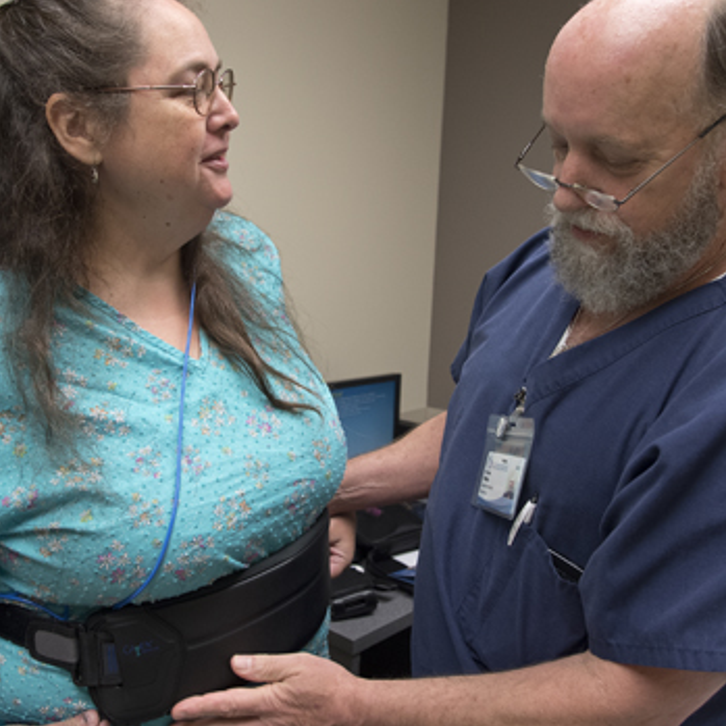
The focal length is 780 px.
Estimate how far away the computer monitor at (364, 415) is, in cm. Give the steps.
Edge pixels: (363, 377), (363, 454)
True size ≈ 24.4 cm
Apparent size = 454 - 377 = 77 px
Depth = focal length · true size / apparent size = 780 · 24.4 / 77 = 247.2 cm
